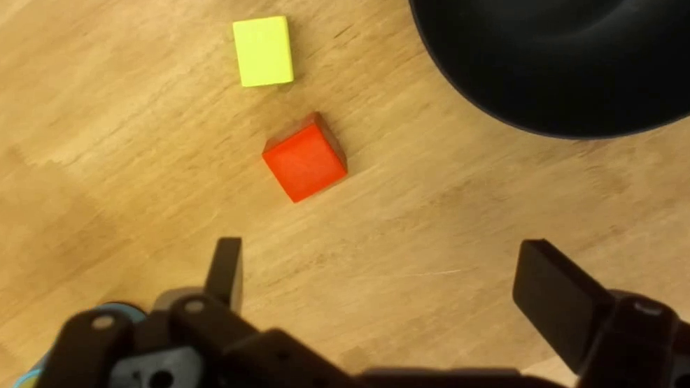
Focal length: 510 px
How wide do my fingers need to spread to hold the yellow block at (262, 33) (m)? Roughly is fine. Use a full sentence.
From the image, the width of the yellow block at (262, 33) is estimated at 0.03 meters.
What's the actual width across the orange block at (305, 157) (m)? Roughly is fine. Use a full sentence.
Edge to edge, the orange block at (305, 157) spans 0.04 meters.
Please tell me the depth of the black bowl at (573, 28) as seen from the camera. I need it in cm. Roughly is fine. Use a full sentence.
The black bowl at (573, 28) lies at roughly 27 centimeters from the camera.
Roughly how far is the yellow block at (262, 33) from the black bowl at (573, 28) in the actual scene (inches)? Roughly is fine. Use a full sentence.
The segment joining the yellow block at (262, 33) and the black bowl at (573, 28) has a length of 7 inches.
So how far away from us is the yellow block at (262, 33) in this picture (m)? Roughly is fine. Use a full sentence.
The depth of the yellow block at (262, 33) is 0.27 meters.
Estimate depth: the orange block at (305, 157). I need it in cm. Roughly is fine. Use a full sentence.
Along the camera's viewing axis, the orange block at (305, 157) is 29 centimeters out.
